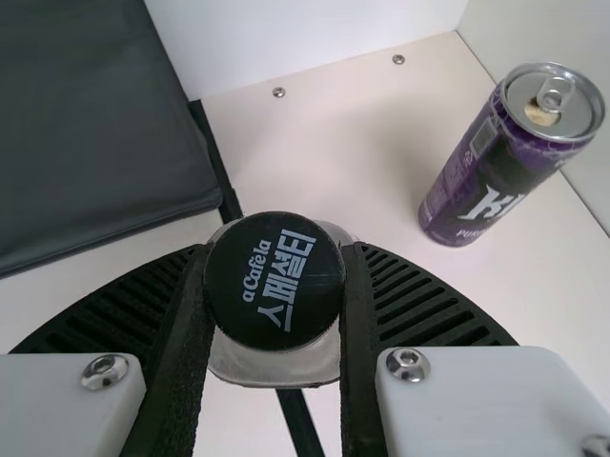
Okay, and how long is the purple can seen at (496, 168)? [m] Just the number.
0.16
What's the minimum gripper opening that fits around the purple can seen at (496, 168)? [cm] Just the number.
5
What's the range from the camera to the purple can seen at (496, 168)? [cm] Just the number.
22
